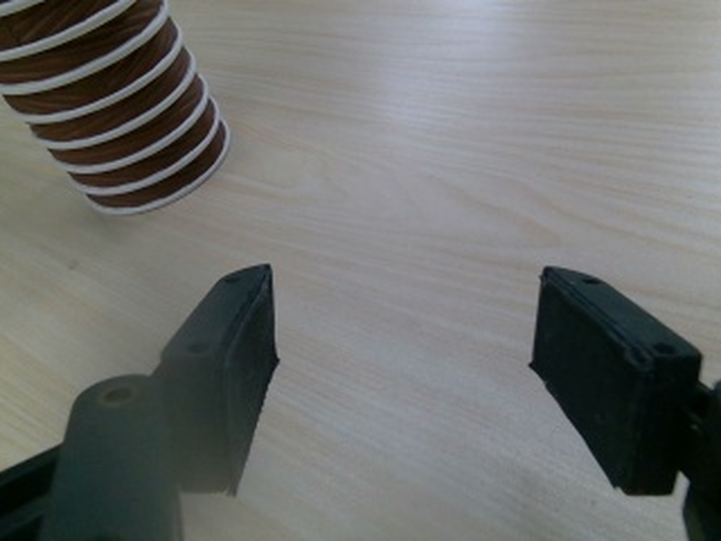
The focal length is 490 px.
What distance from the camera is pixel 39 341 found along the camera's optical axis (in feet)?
0.692

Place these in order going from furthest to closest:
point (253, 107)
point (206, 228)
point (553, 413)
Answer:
point (253, 107) > point (206, 228) > point (553, 413)

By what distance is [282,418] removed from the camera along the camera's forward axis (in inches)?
6.49

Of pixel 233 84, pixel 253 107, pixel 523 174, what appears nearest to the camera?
pixel 523 174

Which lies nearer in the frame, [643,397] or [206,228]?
[643,397]

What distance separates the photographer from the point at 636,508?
0.127 meters

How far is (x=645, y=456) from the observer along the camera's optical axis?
7.4 centimetres

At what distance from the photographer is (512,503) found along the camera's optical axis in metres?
0.134

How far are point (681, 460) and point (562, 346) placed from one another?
0.026 metres

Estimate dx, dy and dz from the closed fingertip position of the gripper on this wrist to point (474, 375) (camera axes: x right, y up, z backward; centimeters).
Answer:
(2.8, -2.8, -4.8)

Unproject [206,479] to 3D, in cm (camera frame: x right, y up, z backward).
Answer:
(-2.3, -3.1, -7.4)

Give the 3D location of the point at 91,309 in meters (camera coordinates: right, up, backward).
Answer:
(-0.119, -0.017, -0.217)

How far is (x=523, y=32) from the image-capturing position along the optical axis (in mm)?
285

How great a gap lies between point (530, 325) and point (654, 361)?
9.9 cm

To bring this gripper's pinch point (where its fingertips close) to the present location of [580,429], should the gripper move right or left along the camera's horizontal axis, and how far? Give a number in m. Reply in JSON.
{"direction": "right", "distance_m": 0.031}

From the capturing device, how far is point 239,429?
7.7 centimetres

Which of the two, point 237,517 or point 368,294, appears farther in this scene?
point 368,294

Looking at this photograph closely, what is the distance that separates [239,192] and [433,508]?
6.79 inches

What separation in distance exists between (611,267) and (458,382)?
0.070 meters

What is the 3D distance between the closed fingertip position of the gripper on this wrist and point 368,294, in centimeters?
7.7

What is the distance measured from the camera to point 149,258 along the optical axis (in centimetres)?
22.9

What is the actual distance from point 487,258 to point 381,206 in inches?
2.18

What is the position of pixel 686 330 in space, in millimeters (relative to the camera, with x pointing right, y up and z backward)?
(103, -19, -154)

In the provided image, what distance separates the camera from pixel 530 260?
0.602ft

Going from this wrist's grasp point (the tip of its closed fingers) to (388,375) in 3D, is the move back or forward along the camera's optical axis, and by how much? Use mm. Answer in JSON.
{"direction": "forward", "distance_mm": 54}

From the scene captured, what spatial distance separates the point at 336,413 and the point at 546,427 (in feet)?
0.214

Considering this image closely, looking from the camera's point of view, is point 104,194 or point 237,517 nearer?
point 237,517
